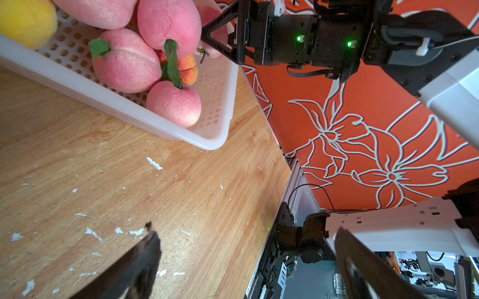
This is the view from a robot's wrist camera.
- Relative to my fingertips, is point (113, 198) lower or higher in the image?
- In the image, point (113, 198) appears higher than the fingertips.
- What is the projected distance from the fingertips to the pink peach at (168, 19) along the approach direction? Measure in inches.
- Approx. 7.1 inches.
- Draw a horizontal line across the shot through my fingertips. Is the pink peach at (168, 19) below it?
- No.
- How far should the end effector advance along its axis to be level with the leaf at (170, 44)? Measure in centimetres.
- Approximately 18.4 centimetres.
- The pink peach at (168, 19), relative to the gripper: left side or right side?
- Easy: left.
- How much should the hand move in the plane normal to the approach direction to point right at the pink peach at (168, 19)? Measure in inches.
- Move 3.5 inches left and 4.8 inches up.
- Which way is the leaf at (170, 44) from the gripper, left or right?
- Looks like left.
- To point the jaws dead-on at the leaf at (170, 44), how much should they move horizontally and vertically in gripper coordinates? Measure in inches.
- You'd move 3.6 inches left and 3.9 inches up.
